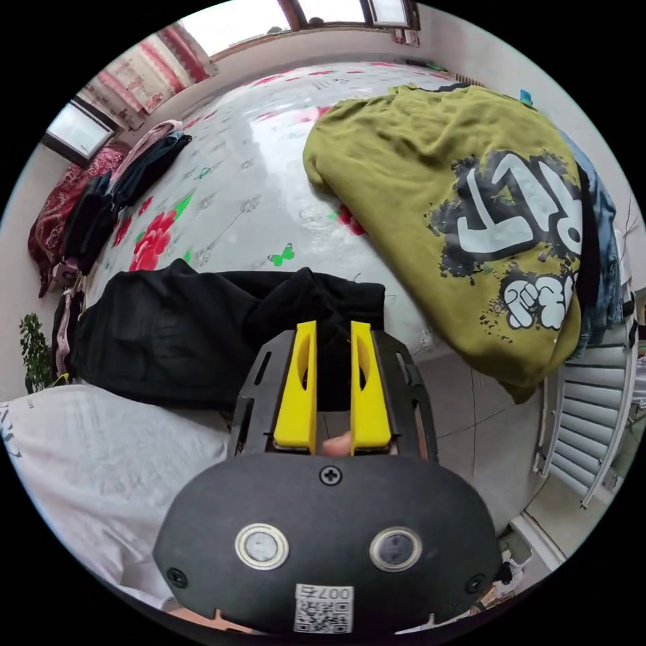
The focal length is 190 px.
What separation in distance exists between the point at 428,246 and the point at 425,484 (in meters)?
0.236

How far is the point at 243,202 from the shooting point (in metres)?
0.275

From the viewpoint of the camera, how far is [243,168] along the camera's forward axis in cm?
29.5

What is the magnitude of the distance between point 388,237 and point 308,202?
14.1cm

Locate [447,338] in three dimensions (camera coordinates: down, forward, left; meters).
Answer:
(0.011, 0.190, -0.142)

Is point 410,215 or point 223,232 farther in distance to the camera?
point 223,232

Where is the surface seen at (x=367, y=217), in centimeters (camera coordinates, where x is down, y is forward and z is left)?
(-14.3, 21.2, -5.6)

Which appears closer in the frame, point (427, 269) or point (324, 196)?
point (427, 269)

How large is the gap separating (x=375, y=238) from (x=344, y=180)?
0.102 metres

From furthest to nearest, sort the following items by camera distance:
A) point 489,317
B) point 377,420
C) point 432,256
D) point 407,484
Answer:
point 432,256 → point 489,317 → point 377,420 → point 407,484

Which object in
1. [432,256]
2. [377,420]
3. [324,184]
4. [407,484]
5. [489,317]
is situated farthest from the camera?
[324,184]

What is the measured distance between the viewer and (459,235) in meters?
0.179

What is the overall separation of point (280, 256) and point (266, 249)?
0.027 m

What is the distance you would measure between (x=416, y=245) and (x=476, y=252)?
0.075 metres

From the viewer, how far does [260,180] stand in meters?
0.278

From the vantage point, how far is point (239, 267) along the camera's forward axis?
0.256 m

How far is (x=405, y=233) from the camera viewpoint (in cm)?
20.5

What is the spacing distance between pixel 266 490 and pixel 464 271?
253mm

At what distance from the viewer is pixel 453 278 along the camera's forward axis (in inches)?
7.24

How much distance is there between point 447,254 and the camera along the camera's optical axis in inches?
7.38

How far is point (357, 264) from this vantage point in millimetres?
227

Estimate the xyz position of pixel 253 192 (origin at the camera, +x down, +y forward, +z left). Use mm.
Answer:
(-246, 275, 128)
